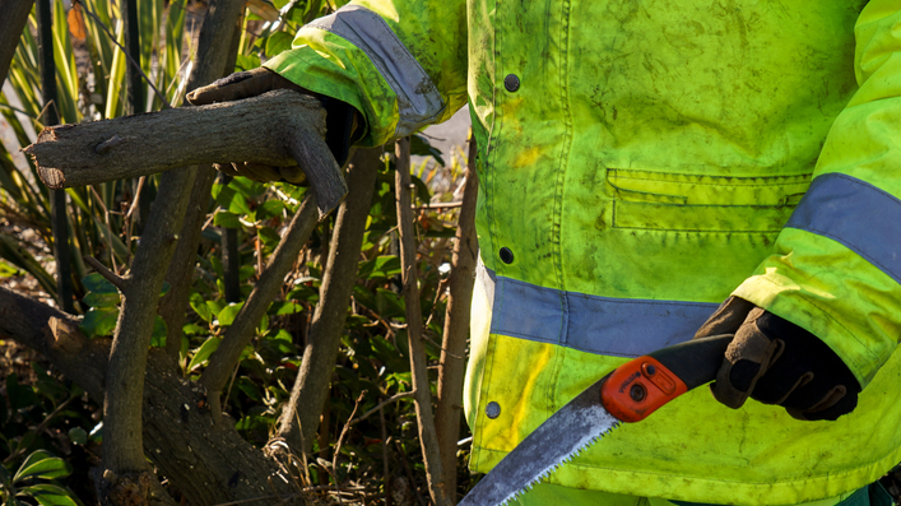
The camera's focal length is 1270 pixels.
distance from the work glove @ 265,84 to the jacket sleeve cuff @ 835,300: 2 ft
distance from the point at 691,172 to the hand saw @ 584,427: 1 ft
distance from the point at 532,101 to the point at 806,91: 1 ft
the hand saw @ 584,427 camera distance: 4 ft
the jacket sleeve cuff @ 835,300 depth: 4 ft
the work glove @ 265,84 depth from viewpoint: 4 ft
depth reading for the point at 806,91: 4 ft
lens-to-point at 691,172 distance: 4 ft
